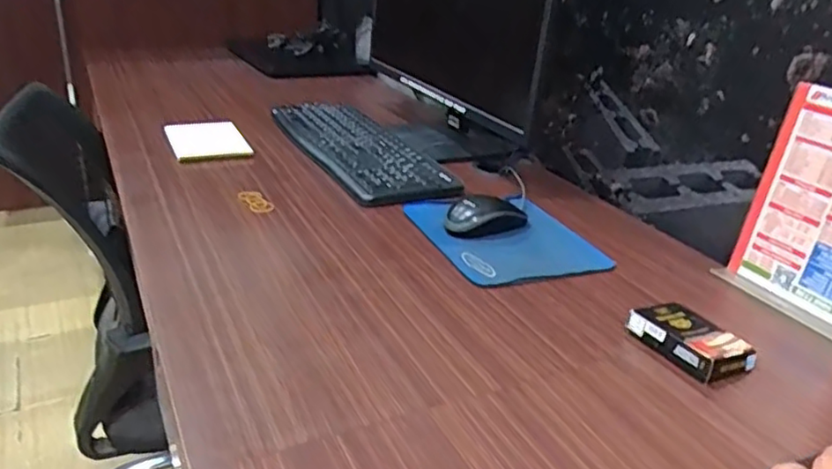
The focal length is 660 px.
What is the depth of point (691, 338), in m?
0.572
